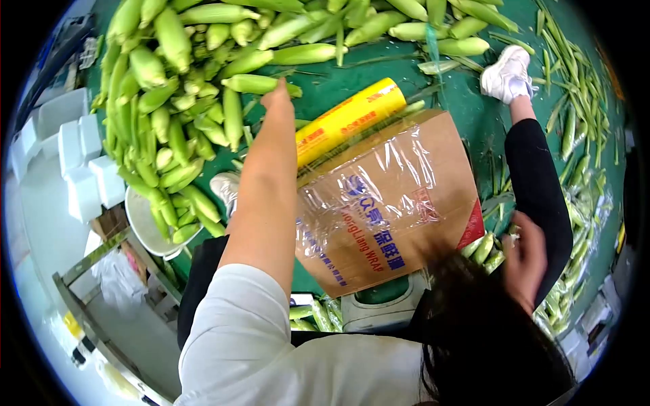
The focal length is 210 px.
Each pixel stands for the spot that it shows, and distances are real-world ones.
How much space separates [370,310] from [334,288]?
0.11 meters

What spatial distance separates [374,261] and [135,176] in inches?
34.75

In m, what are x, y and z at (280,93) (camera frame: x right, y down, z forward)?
(-0.096, -0.244, 0.428)

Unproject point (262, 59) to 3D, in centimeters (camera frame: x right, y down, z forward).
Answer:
(-16.3, -38.6, 46.0)

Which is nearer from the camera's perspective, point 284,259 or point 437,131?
point 284,259

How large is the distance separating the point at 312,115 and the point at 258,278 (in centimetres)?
48.8

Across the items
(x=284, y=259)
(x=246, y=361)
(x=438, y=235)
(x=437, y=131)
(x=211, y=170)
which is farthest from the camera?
(x=211, y=170)

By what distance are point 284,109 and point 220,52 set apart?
0.784ft

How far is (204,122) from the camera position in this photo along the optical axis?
551mm

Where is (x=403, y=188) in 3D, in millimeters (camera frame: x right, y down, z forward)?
(154, -21, 373)

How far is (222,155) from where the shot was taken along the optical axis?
64.6 centimetres

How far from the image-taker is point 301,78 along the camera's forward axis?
1.677 ft

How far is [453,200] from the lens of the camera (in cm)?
35.8

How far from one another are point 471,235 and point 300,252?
401mm

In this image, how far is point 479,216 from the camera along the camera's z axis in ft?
1.17

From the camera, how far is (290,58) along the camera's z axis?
1.496 ft

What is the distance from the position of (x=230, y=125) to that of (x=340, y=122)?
0.32 metres

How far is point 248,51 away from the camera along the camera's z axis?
0.45 m

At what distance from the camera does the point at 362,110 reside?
444 mm

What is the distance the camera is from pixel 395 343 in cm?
19.2

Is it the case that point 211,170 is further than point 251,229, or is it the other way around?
point 211,170

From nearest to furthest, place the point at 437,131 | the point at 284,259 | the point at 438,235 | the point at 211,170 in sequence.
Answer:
the point at 284,259 → the point at 437,131 → the point at 438,235 → the point at 211,170
